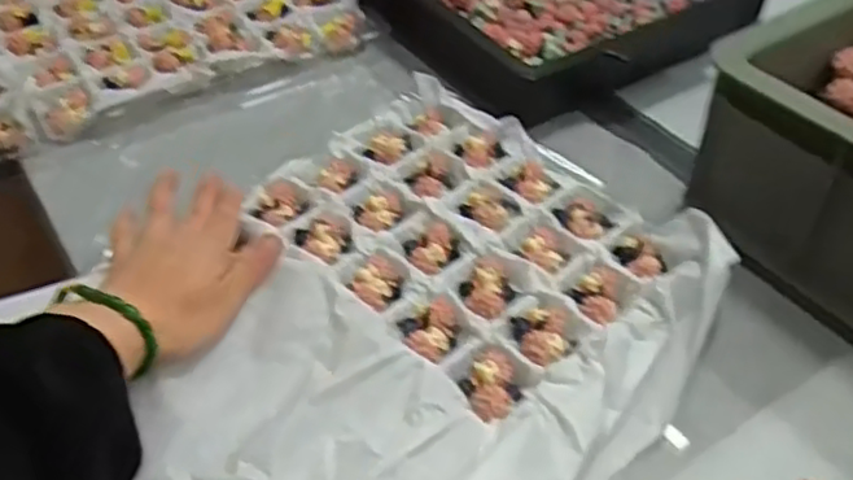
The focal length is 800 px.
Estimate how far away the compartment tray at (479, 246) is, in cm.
50.6
